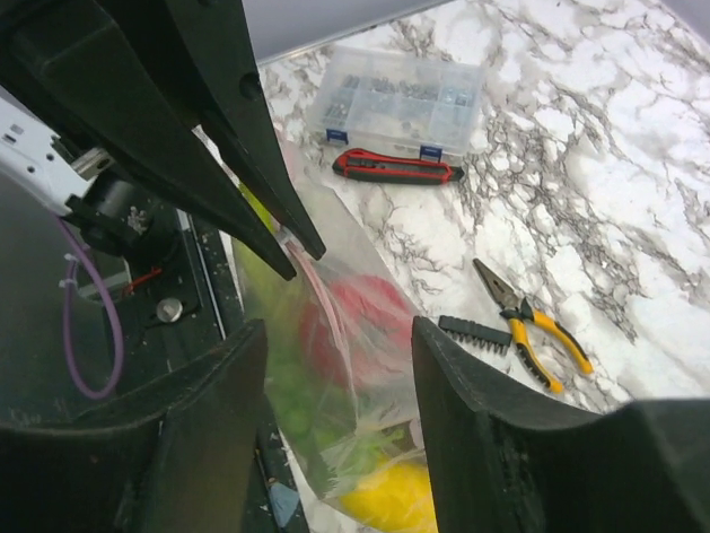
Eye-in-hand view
Of the surface at (571, 46) and the surface at (69, 15), the shallower in depth is the surface at (69, 15).
Between the surface at (531, 357) and the surface at (588, 61), the greater distance from the camera belongs to the surface at (588, 61).
The distance separating the surface at (588, 61) and the surface at (571, 46) is roughly 34mm.
Going straight from the surface at (637, 23) to the surface at (69, 15) covers 766mm.
The scene depth at the surface at (462, 77) is 570mm.
The surface at (538, 93) sits 594mm from the camera.
From the lens, the surface at (637, 23) is about 629mm away.
